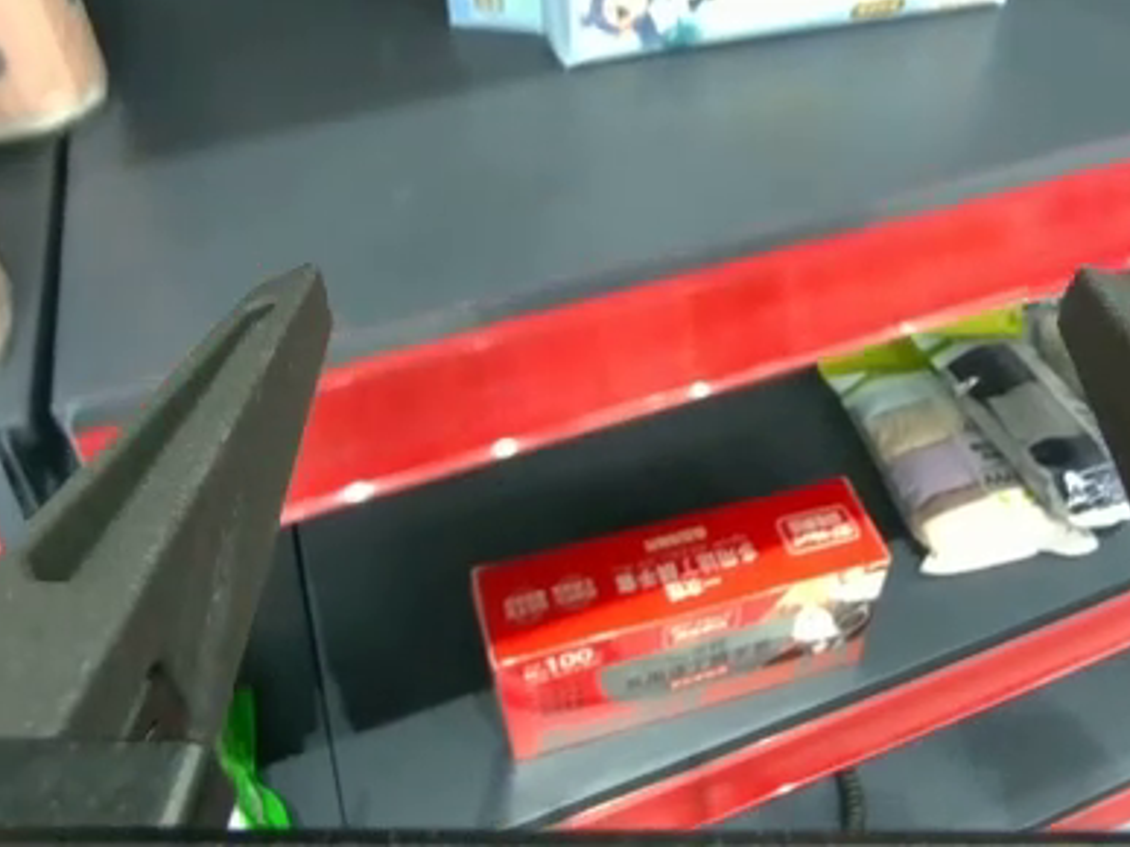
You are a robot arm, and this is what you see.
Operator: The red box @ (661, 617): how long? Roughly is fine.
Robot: 23 centimetres.
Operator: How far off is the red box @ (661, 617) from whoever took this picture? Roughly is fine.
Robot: 54 centimetres.
